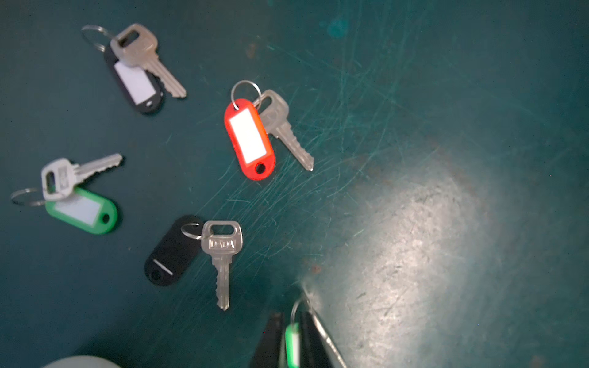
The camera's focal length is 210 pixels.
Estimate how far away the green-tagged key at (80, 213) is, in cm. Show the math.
Actual span ≈ 2.2 cm
Edges: (75, 226), (89, 192)
Span in pixels = √((89 - 75)² + (226 - 192)²) = 37 px
Depth = focal length × actual span / span in pixels = 210 × 2.2 / 37 = 12.5 cm
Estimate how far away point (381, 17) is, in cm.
12.4
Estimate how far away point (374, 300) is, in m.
0.127
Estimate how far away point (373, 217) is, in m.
0.126
